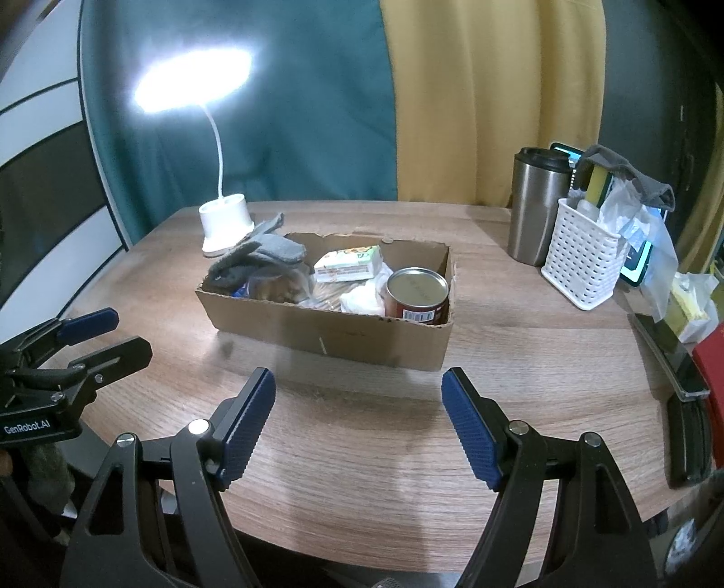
Tell me the distance from the viewpoint to pixel (489,83). A rough figure will do. Use a full sentence. In this image, the depth of pixel (489,83) is roughly 350 mm.
Which sits closer to the camera, pixel (415,130) or pixel (235,377), in this frame? Use a full sentence. Of pixel (415,130) and pixel (235,377), the shallower in depth is pixel (235,377).
From pixel (299,400), how far is pixel (462,93)? A rough figure will do. Use a full sentence. Taking depth into account, pixel (299,400) and pixel (462,93) are 515 mm apart.
farther from camera: pixel (299,400) or pixel (462,93)? Use a full sentence. Between pixel (299,400) and pixel (462,93), the one lying at greater depth is pixel (462,93).
What's the as-the-crow-flies distance from pixel (489,83) to pixel (340,341)? A rough figure will do. Use a full sentence. In the real scene, pixel (489,83) and pixel (340,341) are separated by 500 mm, point to point.
Estimate the true distance between pixel (235,377) and pixel (459,362). A rough figure will do. Tell me briefly. The distance separating pixel (235,377) and pixel (459,362) is roughly 223 mm.
What's the range from the camera to pixel (340,341)? A rough figure will do. Use a full sentence. From the viewpoint of this photo, pixel (340,341) is 243 mm away.
In this picture, how far from the camera is pixel (459,362)? A rough figure will do. Use a full sentence. Seen from the camera, pixel (459,362) lies at a depth of 253 mm.
